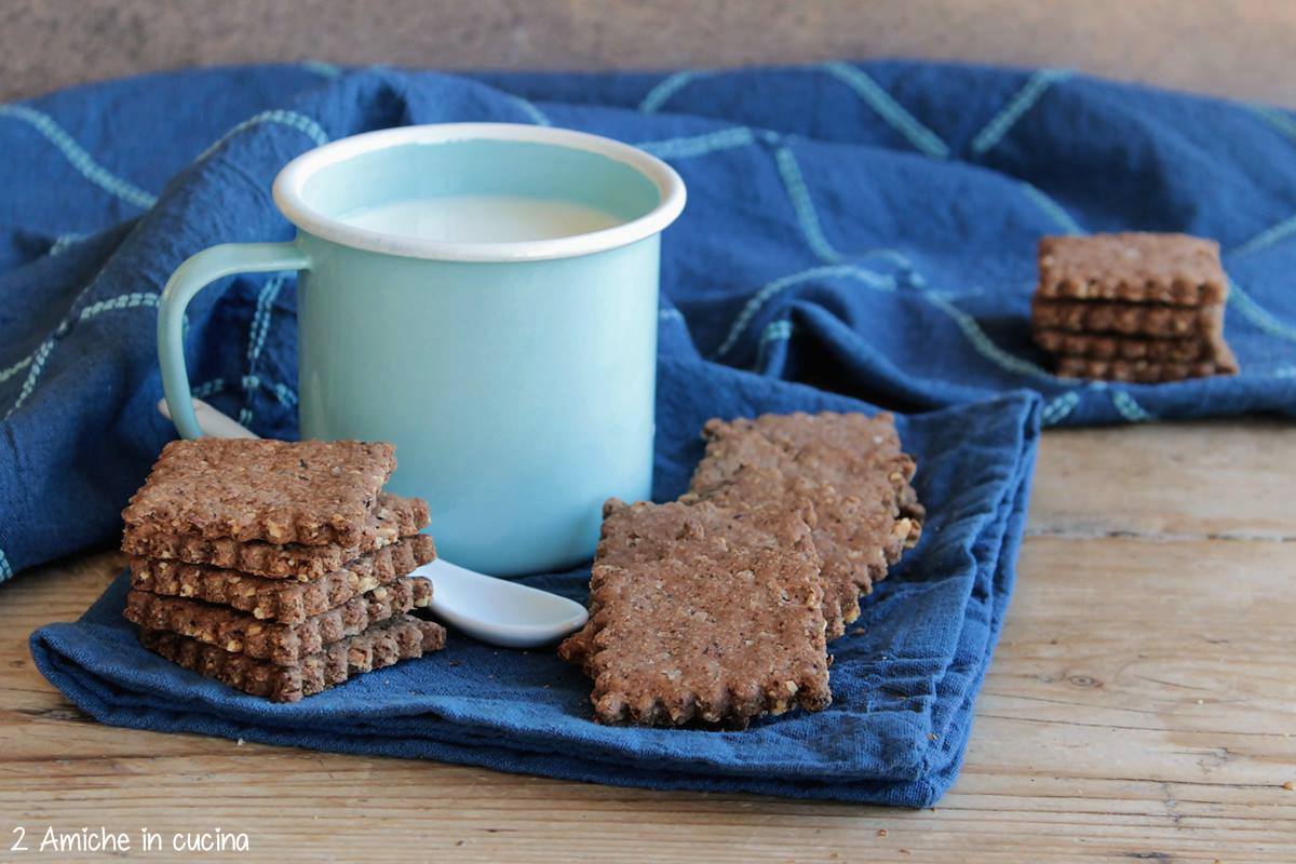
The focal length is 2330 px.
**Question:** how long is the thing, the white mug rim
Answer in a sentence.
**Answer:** It's 8.6 centimeters long.

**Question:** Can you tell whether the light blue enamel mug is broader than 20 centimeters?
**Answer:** no

